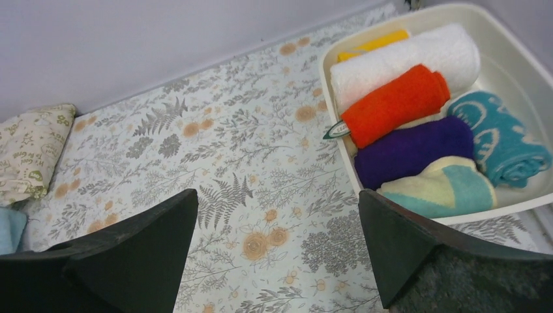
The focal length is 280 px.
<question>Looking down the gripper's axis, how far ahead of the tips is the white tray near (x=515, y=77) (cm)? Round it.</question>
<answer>27</answer>
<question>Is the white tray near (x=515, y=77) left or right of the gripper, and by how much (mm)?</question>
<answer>right by 342</answer>
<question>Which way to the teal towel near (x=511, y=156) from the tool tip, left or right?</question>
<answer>right</answer>
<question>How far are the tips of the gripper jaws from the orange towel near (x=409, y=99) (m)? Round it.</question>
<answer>0.30</answer>
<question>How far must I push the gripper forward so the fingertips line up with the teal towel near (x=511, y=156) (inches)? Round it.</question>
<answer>5</answer>
